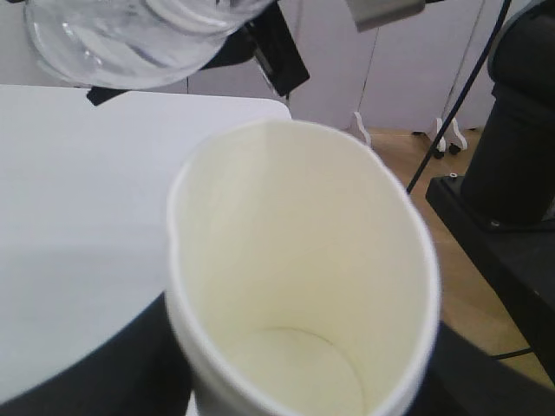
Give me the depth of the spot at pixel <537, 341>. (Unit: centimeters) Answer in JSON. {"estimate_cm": 29.8}
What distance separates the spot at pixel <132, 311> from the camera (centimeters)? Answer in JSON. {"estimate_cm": 26.4}
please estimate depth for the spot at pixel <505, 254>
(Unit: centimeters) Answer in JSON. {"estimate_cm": 33.6}
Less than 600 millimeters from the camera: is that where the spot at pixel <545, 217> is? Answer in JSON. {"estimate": true}
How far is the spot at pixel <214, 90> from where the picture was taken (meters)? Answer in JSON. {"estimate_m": 1.648}
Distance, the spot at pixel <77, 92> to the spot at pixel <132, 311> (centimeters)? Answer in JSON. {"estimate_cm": 33.3}
